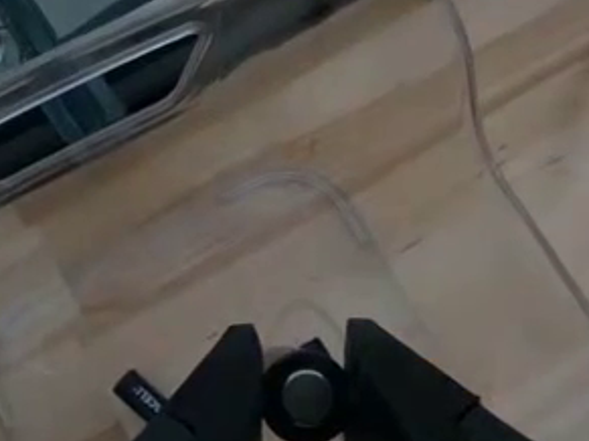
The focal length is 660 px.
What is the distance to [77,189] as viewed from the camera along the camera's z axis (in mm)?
233

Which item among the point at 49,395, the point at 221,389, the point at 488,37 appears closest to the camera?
the point at 221,389

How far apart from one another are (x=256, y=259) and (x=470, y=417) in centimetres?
16.1

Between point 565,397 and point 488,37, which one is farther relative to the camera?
point 488,37

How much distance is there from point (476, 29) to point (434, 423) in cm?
22.0

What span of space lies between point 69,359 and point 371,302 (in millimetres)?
106

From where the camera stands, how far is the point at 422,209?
24.1 centimetres

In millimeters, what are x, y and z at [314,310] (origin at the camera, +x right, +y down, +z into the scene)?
(6, 31, 229)

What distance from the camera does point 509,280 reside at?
0.777ft

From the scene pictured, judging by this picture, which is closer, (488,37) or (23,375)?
(23,375)

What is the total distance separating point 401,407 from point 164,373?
6.22 inches

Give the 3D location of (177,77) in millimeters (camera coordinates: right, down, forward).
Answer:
(-44, -52, 240)

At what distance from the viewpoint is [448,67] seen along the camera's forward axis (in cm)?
25.7

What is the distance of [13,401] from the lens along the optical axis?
0.697 feet

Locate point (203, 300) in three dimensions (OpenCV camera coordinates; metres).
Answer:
(-0.032, 0.028, 0.227)

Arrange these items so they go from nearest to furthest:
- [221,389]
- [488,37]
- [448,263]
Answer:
1. [221,389]
2. [448,263]
3. [488,37]

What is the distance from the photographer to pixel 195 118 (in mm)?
244

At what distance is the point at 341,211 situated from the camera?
0.784 feet

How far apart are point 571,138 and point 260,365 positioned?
0.661 feet

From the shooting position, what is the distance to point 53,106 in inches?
8.46

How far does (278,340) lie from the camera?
0.739 feet

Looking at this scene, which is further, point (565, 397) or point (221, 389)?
point (565, 397)

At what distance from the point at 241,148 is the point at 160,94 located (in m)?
0.04
